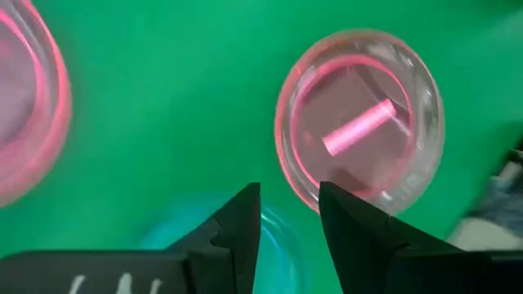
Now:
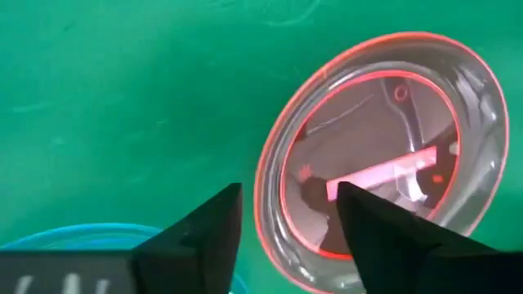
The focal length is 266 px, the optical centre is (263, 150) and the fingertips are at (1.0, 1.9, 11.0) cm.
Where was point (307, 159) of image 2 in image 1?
[306, 125]
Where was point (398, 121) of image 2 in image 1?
[362, 88]
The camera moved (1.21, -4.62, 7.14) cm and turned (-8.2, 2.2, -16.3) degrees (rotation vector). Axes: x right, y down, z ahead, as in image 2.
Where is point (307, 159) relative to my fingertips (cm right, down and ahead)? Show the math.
Match in image 1: (306, 125)
Lens distortion: small
With the camera's turn undone = (306, 125) rotated by (8.2, -2.2, 16.3) degrees = (307, 99)
Disparity in y = 99 − 159 = -60 px
Pixels from centre = 99 − 150 = -51 px
Depth = (focal length × move down − pixels from centre × move ahead) ÷ disparity = (266 × (-4.62) − (-51) × 7.14) ÷ (-60) = (-1228.92 − (-364.14)) ÷ (-60) = -864.78 ÷ (-60) = 14.4 cm
Right of the camera = (x − centre x) × depth ÷ focal length = (307 − 263) × 14.4 ÷ 266 = 2.4 cm
Down from the camera = (y − centre y) × depth ÷ focal length = (159 − 150) × 14.4 ÷ 266 = 0.5 cm
Offset = (right, down, depth) − fingertips = (2.4, 0.5, 14.4) − (1.0, 1.9, 11.0) = (1.4, -1.4, 3.4) cm
Between the fingers? no
